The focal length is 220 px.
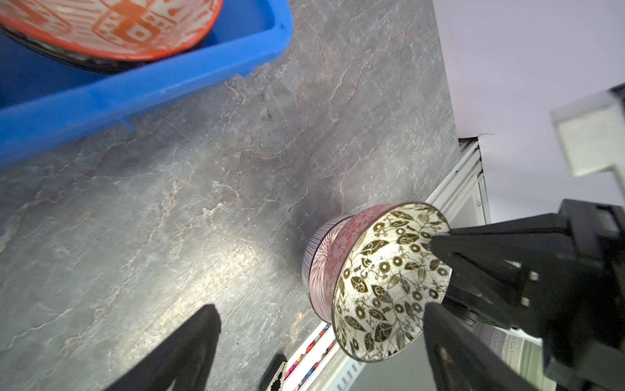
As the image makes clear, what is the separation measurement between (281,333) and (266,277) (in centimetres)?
7.2

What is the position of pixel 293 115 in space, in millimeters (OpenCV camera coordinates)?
(-25, -80, 246)

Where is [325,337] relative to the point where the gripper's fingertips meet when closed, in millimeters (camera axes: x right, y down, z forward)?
(13, 136, 210)

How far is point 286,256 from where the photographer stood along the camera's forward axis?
0.257 m

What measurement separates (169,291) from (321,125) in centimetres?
22.0

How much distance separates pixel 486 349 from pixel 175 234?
0.718ft

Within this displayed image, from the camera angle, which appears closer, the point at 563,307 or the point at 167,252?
the point at 563,307

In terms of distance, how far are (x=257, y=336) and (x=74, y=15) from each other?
278 millimetres

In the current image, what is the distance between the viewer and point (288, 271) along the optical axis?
0.856 feet

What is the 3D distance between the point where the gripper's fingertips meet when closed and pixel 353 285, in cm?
11.6

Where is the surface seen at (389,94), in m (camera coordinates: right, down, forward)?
(0.109, -0.136, 0.327)

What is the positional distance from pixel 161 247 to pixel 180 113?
0.356 ft

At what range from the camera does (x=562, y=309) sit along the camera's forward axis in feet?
0.423

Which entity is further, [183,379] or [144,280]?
[144,280]

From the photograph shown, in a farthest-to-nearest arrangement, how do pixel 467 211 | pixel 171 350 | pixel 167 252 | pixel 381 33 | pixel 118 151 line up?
1. pixel 467 211
2. pixel 381 33
3. pixel 167 252
4. pixel 118 151
5. pixel 171 350

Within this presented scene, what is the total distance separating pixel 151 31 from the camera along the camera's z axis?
131 millimetres

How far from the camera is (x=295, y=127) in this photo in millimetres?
248

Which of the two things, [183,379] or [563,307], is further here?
[563,307]

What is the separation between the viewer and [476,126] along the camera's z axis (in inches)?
18.82

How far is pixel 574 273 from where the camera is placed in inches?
4.72

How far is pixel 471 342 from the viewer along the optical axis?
7.1 cm

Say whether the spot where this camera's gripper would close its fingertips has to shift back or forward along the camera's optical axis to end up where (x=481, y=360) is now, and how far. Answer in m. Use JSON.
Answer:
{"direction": "back", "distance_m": 0.030}

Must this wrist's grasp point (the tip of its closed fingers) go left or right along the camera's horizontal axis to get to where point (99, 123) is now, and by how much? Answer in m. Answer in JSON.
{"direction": "left", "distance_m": 0.094}

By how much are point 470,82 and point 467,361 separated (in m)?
0.492

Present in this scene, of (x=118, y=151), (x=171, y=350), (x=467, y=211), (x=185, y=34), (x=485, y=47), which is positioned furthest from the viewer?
(x=467, y=211)

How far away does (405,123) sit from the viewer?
35.2cm

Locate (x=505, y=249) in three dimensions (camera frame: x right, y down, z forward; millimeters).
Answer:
(125, 35, 145)
